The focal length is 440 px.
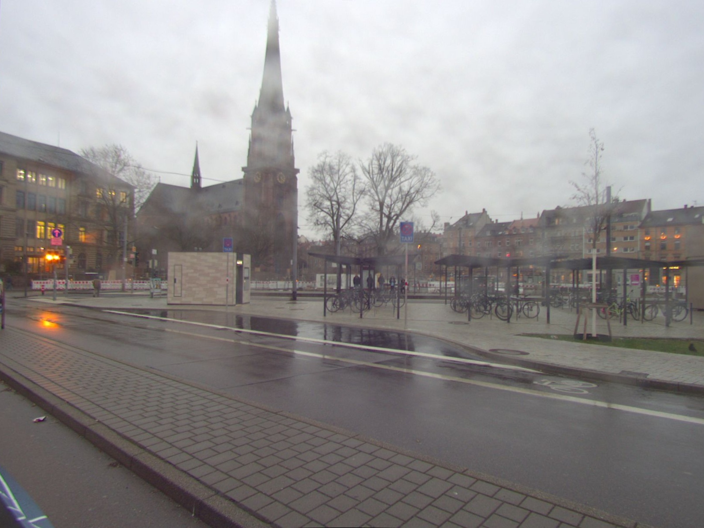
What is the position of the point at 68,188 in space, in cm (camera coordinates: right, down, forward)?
(-5048, -1303, 7785)

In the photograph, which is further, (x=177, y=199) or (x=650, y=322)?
(x=177, y=199)

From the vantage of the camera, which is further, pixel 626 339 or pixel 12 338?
pixel 626 339

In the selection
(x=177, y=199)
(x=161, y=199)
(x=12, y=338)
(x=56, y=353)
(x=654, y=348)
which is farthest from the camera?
(x=177, y=199)

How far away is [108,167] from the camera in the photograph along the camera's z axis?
206 feet

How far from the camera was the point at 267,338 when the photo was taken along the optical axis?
11.4m

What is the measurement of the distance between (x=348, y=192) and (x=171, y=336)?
158 ft

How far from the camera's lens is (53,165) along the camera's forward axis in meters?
76.6

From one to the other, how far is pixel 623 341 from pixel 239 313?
48.5 feet

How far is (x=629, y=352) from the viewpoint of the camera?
9305mm

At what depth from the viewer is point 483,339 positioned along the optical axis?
37.9 ft

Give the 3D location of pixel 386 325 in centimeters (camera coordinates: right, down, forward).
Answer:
(119, 203, 1494)

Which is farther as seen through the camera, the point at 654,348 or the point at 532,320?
the point at 532,320

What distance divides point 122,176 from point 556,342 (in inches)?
2771

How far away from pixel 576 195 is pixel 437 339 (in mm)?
6026

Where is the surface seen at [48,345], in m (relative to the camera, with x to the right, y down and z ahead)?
(-5.80, 1.52, 8.37)

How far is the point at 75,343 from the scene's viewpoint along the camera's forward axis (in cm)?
946

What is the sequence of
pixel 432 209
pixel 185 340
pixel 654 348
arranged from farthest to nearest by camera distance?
pixel 185 340 > pixel 432 209 > pixel 654 348

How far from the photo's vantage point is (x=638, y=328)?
15706mm

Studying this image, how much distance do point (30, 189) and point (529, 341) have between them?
3315 inches

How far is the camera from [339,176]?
64.8 metres

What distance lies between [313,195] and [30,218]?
47.8 meters

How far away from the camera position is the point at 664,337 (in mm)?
13999
